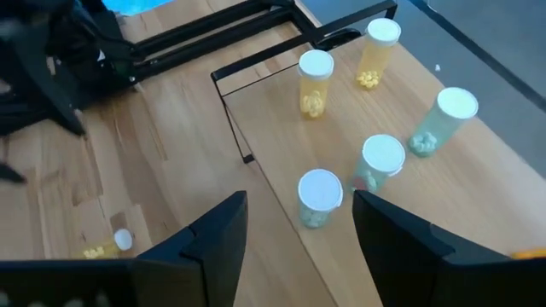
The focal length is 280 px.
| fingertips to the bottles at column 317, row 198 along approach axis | 4.6 cm |
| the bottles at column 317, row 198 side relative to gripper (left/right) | right |
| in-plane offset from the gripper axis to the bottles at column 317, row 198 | right: 1.2 cm, down: 2.5 cm |
